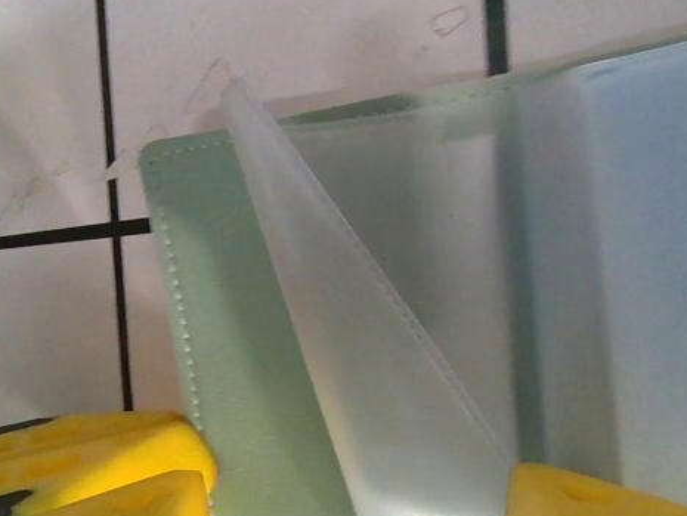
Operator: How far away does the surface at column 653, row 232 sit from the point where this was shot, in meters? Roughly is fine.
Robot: 0.09
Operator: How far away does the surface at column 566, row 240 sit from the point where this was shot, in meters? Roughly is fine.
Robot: 0.10
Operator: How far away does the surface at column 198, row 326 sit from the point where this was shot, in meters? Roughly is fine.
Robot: 0.13
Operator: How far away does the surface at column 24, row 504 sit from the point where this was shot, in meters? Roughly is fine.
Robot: 0.09
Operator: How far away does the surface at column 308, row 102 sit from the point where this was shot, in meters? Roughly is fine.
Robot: 0.12
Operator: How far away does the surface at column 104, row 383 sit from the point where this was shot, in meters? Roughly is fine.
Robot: 0.15
